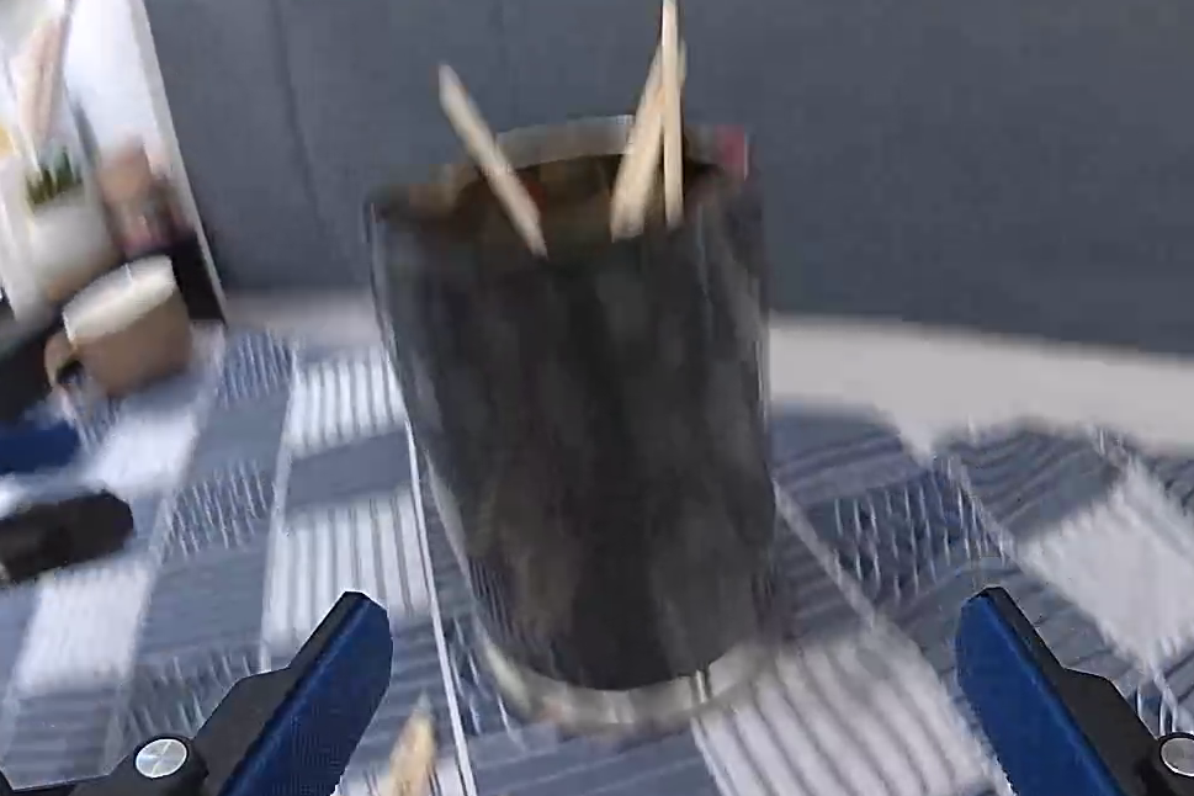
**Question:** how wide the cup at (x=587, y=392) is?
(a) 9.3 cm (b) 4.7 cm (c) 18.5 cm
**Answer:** (a) 9.3 cm

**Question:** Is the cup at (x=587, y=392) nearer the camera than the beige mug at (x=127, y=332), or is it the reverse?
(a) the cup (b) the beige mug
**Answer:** (a) the cup

